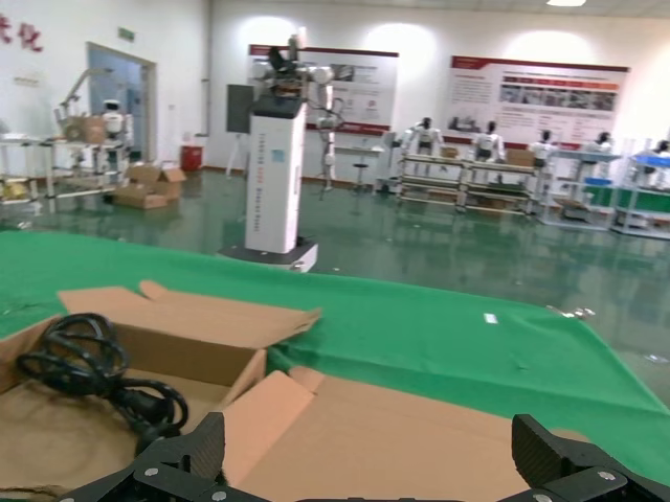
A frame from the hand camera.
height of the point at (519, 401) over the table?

It's 0.0 inches up.

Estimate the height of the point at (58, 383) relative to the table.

It's 0.9 inches up.

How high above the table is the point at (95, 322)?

It's 2.1 inches up.

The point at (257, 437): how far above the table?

Its height is 1.3 inches.

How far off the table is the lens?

The camera is at 10.9 inches.

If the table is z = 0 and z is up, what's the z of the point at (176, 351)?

Its height is 1.1 inches.

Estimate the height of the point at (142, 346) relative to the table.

Its height is 1.1 inches.

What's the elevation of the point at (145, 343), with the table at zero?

It's 1.2 inches up.

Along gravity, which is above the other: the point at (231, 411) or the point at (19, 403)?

It's the point at (231, 411).

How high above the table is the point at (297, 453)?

Its height is 0.9 inches.

